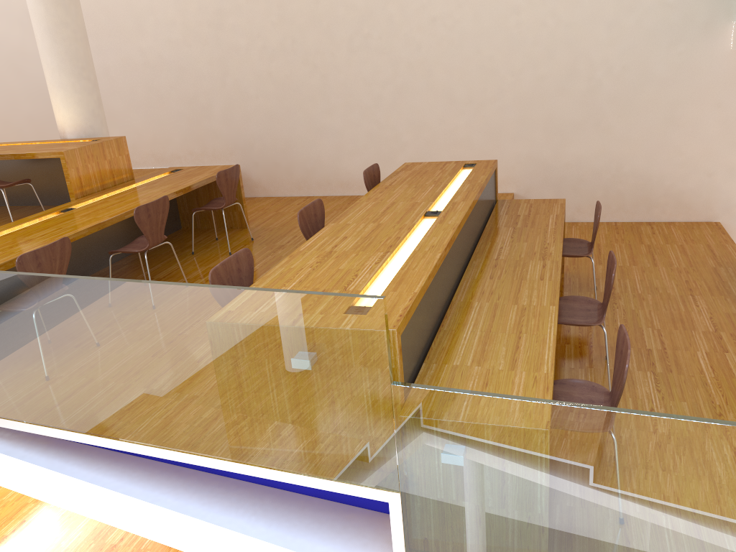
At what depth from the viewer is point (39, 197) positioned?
6062 mm

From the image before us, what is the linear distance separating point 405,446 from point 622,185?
4.82 meters

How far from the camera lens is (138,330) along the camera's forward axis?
8.35ft

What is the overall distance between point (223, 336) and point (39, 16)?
4525 mm

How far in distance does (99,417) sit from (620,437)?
2.15 metres

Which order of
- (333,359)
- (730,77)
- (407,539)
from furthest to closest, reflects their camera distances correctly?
1. (730,77)
2. (407,539)
3. (333,359)

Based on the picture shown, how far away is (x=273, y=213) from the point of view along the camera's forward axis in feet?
21.7

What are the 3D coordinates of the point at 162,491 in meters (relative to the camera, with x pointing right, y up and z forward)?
(-0.93, -0.98, 2.89)

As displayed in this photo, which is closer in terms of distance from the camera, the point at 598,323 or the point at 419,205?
the point at 598,323

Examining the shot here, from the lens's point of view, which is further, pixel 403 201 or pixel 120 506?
pixel 403 201

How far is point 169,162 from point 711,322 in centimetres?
601

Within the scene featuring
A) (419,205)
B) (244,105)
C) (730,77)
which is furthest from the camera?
(244,105)

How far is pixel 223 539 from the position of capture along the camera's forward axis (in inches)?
107

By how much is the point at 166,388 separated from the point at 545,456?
59.1 inches

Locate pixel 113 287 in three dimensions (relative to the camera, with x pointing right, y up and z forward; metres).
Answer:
(-1.00, -0.04, 2.51)

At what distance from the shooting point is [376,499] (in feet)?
7.82

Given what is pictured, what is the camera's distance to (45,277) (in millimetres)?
2633

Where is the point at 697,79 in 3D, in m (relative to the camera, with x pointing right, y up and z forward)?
(2.95, 1.76, 5.70)

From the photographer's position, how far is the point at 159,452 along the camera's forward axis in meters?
2.75

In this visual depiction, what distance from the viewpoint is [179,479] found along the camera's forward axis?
2.96 metres

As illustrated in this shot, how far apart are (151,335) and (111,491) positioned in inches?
34.8

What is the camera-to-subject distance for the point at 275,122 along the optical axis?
703cm

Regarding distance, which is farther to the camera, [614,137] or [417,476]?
[614,137]
